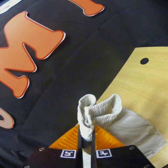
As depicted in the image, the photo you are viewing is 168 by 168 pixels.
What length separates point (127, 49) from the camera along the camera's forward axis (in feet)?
1.595

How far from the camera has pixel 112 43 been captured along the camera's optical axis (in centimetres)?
43.6

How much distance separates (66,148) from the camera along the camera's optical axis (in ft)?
0.201

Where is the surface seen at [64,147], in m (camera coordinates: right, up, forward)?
(-0.018, -0.067, 0.062)

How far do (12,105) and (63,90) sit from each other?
314mm

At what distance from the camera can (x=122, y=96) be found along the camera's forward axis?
35.1cm

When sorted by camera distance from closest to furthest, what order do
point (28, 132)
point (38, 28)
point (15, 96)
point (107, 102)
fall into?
point (107, 102)
point (38, 28)
point (15, 96)
point (28, 132)

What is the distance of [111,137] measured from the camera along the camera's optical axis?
79mm

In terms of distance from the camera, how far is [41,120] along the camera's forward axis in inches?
17.67

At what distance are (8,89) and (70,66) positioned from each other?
1.115ft

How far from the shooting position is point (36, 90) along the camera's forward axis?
0.385 m

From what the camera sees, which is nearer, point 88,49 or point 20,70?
point 20,70

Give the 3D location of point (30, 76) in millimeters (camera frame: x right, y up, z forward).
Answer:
(-239, 42, 350)

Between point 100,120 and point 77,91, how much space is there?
34.2 centimetres

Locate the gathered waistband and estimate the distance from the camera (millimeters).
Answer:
[98,109], 138 millimeters

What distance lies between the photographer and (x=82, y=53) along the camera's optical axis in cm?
40.0

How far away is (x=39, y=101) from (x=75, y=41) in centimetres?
37.1

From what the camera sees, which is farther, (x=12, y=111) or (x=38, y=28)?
(x=12, y=111)
